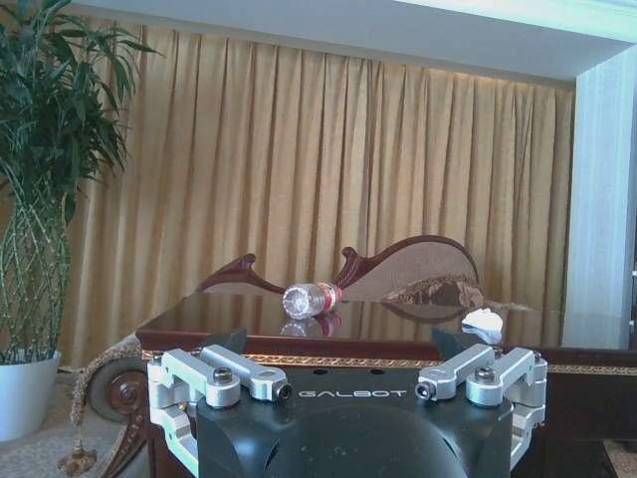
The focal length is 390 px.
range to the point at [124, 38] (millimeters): 2544
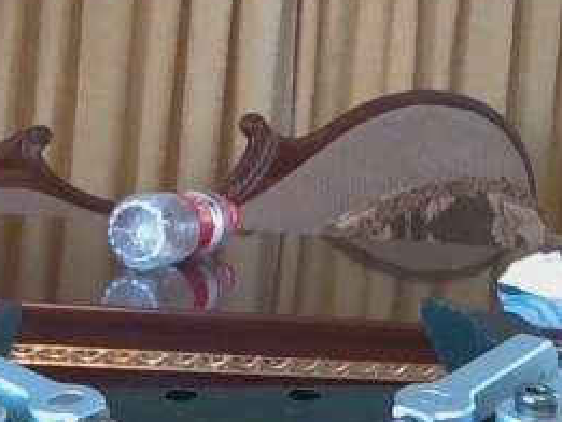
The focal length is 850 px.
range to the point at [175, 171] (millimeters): 2719
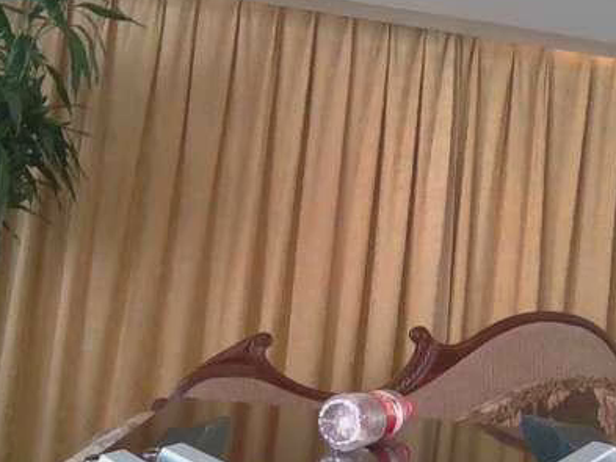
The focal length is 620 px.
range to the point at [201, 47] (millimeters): 2825
